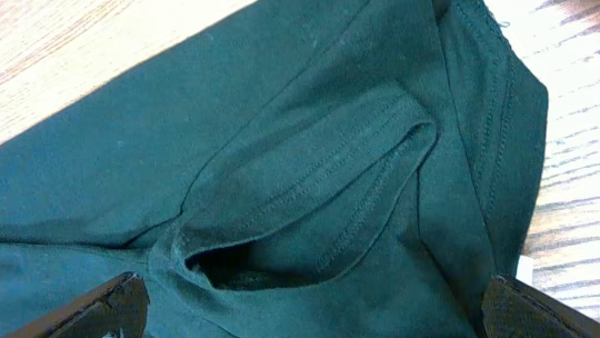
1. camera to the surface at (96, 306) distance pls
0.076 m
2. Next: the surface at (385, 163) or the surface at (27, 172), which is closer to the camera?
the surface at (385, 163)
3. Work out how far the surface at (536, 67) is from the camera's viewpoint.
0.162 m
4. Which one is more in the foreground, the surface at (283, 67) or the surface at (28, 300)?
the surface at (283, 67)
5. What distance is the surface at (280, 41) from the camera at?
0.204 m
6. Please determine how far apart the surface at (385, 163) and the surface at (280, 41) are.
0.092 m
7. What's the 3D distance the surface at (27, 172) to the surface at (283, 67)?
0.232 m
